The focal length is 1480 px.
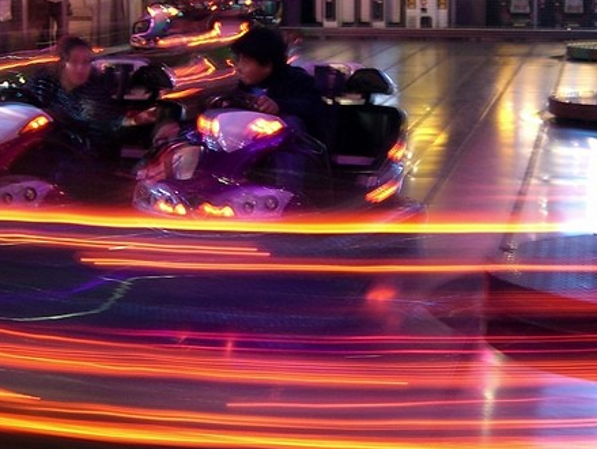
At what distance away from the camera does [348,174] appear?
7442 millimetres

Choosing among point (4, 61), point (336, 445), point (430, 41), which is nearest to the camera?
point (336, 445)

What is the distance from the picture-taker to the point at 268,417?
481 centimetres

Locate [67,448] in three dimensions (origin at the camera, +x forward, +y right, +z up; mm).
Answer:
(4619, -717, -693)

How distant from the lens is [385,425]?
16.2ft

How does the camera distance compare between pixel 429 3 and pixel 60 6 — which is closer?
pixel 60 6

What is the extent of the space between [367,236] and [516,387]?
5.18ft

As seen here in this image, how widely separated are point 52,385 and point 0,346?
35cm

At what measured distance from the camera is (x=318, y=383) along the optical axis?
5.15 meters

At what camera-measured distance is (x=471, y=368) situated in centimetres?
579

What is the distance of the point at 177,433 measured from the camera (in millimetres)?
4636

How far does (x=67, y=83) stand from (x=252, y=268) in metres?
2.41

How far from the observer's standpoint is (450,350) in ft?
19.9

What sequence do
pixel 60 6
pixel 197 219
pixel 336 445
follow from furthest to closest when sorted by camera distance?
pixel 60 6 > pixel 197 219 > pixel 336 445

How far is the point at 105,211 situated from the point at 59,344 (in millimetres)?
1920

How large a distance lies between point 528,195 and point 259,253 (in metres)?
3.99

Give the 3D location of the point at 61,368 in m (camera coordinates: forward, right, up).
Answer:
(4.96, -0.79, -0.48)

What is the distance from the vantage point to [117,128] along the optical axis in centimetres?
812

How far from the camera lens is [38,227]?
6448 mm

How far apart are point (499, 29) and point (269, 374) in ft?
77.4

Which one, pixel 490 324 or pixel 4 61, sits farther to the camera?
pixel 4 61

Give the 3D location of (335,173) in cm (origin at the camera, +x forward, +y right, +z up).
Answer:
(745, 19, 26)

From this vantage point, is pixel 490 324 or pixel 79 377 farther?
pixel 490 324
